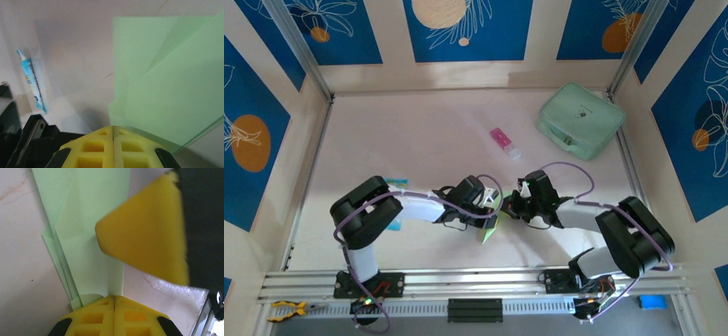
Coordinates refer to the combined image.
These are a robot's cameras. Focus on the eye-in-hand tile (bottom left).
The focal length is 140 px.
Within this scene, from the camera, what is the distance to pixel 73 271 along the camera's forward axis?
0.08 metres

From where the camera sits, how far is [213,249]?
0.127 feet

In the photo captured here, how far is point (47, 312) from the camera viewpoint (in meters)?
0.07

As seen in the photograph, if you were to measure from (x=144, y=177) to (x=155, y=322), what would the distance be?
10.5cm

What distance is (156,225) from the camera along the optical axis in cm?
3.9

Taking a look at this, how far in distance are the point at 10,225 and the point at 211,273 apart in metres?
0.08

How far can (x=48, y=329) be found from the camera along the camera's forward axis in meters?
0.07

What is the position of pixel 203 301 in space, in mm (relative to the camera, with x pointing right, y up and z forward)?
(136, -74, 203)

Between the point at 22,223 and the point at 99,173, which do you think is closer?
the point at 22,223

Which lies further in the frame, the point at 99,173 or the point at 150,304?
the point at 150,304

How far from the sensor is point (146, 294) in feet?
0.39

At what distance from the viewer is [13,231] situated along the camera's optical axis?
61mm

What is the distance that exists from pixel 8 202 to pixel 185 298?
0.612 feet

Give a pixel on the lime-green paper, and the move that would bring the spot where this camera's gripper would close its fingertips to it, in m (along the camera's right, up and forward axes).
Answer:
(91,220), offset (-0.014, 0.054, -0.010)

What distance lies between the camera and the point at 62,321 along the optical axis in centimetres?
6.2

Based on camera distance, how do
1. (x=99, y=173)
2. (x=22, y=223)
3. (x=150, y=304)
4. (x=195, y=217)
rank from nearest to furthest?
(x=195, y=217), (x=22, y=223), (x=99, y=173), (x=150, y=304)

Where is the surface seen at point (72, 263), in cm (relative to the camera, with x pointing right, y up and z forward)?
(-2.2, -0.7, 7.8)

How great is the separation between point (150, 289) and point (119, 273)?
0.04 meters
